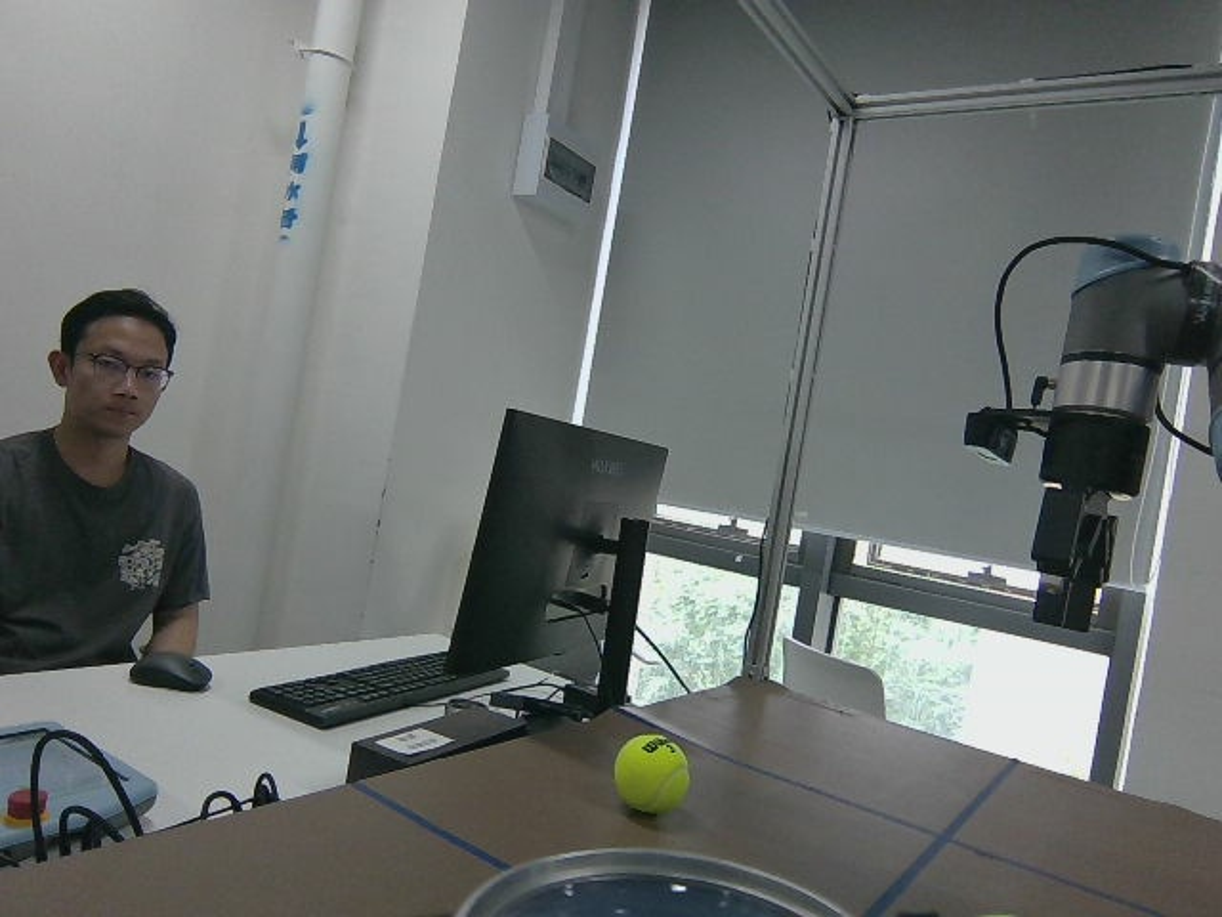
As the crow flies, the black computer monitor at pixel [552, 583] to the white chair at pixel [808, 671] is 1219 mm.
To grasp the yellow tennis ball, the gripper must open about 63 mm.
